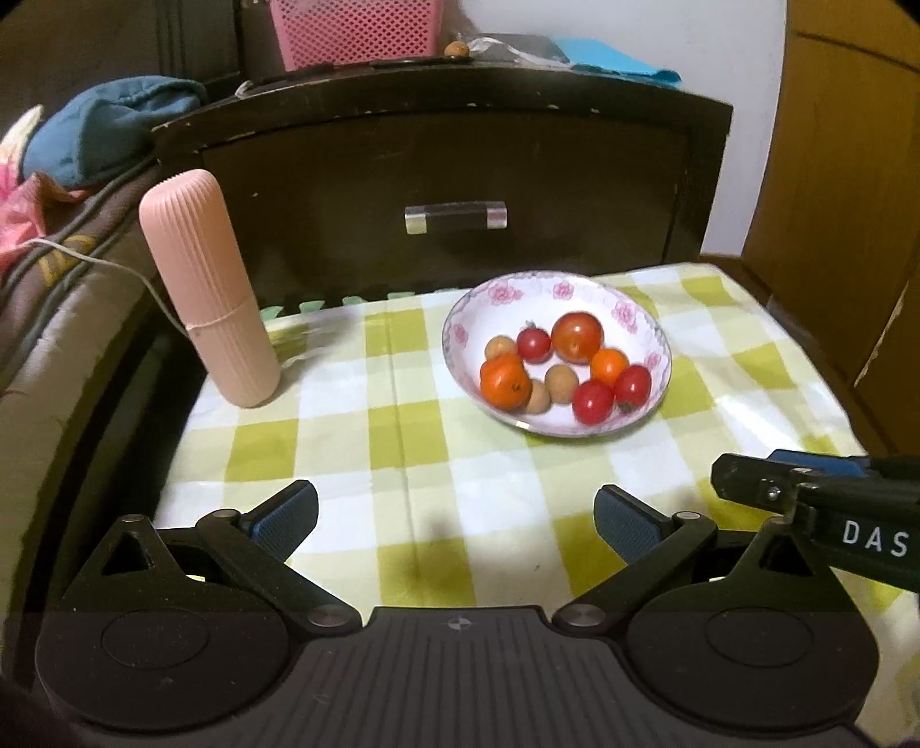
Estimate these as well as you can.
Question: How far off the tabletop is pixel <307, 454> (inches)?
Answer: It's 0.0 inches up.

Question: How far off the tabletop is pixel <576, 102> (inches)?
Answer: Its height is 7.6 inches.

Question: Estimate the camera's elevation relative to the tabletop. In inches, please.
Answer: The camera is at 10.1 inches.

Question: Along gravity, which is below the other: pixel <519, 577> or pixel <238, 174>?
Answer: It's pixel <519, 577>.

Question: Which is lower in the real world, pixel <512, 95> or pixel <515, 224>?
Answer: It's pixel <515, 224>.

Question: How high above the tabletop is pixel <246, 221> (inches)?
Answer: It's 4.0 inches up.

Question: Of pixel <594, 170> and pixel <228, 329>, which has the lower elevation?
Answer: Pixel <228, 329> is lower.

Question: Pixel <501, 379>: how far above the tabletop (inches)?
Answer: It's 2.0 inches up.

